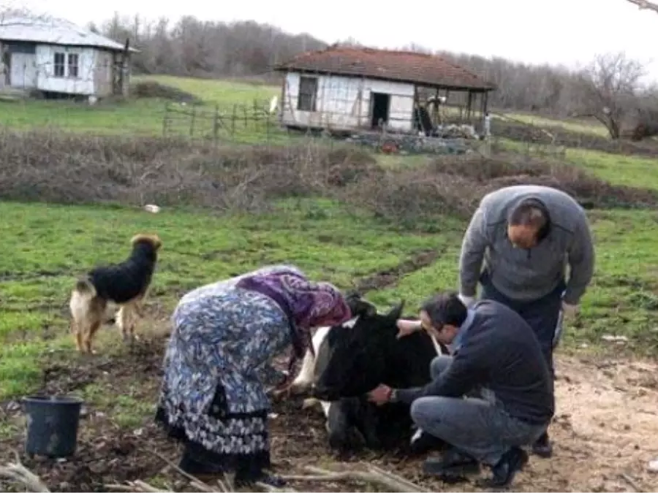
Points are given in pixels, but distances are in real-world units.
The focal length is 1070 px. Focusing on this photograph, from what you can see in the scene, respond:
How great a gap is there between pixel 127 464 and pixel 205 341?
107 centimetres

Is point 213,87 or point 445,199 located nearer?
point 445,199

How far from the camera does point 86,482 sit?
5.78 meters

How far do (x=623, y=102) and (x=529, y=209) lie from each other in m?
53.7

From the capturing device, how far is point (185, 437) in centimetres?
580

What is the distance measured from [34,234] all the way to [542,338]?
10.9m

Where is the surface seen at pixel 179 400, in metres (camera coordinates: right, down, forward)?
(-0.80, 0.83, 5.75)

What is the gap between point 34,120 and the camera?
3530 centimetres

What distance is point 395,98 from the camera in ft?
136

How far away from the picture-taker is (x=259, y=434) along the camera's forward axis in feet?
19.0

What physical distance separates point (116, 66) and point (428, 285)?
1502 inches

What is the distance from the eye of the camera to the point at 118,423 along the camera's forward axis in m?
6.90

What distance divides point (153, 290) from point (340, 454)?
5875mm

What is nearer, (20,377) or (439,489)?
(439,489)

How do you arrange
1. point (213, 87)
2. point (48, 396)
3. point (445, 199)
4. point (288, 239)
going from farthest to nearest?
point (213, 87)
point (445, 199)
point (288, 239)
point (48, 396)

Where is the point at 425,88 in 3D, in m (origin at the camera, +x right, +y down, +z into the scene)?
(3.88, -6.35, 42.67)

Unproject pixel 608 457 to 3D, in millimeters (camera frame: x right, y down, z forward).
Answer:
(1803, 1362, 6847)

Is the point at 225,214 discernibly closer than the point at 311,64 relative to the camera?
Yes

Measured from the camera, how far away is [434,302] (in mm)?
5840

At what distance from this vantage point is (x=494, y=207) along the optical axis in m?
6.41

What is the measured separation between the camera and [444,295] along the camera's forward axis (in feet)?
19.4

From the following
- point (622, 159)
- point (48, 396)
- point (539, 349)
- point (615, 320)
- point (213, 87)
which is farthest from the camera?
point (213, 87)

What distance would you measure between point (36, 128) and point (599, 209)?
13741 mm
